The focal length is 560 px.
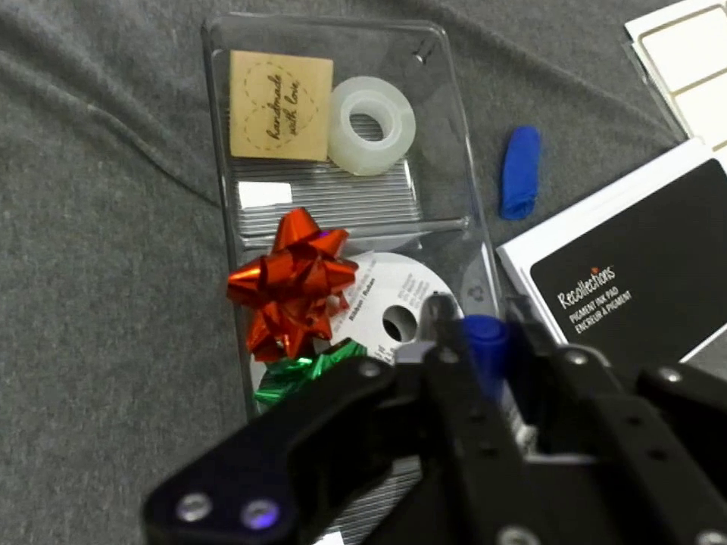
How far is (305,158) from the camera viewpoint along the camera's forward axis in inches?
11.69

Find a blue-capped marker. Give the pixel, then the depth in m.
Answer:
(489,356), 0.153 m

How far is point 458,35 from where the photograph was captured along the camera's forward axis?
0.362 meters

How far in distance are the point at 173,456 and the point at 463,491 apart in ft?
0.734

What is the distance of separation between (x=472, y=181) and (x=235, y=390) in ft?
0.596

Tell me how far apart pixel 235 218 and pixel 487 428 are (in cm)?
22.9

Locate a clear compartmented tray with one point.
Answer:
(429, 190)

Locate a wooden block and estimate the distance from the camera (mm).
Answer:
[282,107], 285 mm

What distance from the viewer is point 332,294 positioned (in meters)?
0.251

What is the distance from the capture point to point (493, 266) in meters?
0.277

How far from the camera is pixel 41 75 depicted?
11.23 inches

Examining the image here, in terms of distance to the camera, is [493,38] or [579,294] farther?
[493,38]

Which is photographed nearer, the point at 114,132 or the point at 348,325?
the point at 348,325

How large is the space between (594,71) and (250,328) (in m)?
0.311

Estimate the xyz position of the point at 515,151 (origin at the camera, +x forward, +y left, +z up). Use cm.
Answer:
(35.0, -9.7, 7.7)

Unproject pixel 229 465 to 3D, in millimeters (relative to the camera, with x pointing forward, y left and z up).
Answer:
(91, 22, -31)

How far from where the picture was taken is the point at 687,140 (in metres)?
0.402

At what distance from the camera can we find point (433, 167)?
1.106 ft

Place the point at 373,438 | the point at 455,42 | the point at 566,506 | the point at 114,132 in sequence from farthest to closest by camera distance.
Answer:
1. the point at 455,42
2. the point at 114,132
3. the point at 373,438
4. the point at 566,506

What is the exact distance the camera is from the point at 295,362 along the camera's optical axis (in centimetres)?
24.6
